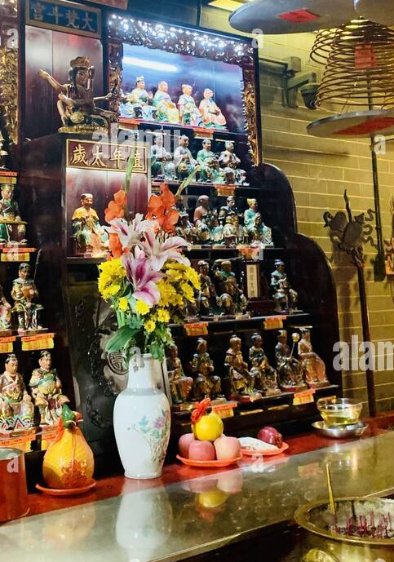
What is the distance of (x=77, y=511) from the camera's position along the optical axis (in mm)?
2642

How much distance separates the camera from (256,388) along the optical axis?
14.0ft

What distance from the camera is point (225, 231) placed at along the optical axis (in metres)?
4.46

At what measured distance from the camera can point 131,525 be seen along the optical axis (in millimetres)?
2479

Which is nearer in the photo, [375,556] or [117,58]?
[375,556]

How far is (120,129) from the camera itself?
4.10 meters

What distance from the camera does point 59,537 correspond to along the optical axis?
2.35 m

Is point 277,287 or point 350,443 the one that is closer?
point 350,443

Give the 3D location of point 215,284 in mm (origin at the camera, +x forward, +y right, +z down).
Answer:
(4410, 106, 12)

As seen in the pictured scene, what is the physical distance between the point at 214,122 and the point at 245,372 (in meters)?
1.56

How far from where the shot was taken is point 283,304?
4.63m

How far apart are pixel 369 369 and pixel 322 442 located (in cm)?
206

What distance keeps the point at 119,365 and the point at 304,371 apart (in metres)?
1.46

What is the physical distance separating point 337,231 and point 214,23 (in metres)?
1.81

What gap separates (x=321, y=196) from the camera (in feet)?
19.1

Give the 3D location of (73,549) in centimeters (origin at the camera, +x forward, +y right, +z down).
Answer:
(225, -36, 76)

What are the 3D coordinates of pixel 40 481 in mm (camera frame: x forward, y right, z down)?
(3154, -646, 814)

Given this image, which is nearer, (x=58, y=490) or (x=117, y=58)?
(x=58, y=490)

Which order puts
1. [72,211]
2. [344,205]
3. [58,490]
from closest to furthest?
[58,490], [72,211], [344,205]

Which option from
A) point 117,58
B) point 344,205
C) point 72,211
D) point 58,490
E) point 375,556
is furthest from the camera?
point 344,205

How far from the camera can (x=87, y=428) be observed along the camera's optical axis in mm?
3339

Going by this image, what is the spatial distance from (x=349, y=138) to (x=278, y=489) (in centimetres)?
367

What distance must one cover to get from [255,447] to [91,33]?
2342 millimetres
